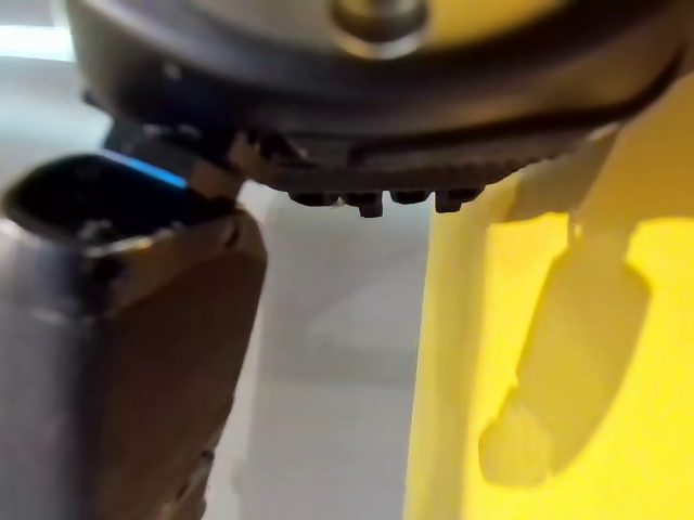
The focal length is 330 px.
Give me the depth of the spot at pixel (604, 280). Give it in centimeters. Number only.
9.8
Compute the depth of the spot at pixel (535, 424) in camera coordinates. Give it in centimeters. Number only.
10.9
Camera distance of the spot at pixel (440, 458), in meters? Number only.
0.158
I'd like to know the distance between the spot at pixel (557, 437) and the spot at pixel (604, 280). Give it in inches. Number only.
2.0
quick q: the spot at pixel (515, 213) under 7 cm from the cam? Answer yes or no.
no
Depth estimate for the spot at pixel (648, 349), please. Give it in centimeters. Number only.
8.6
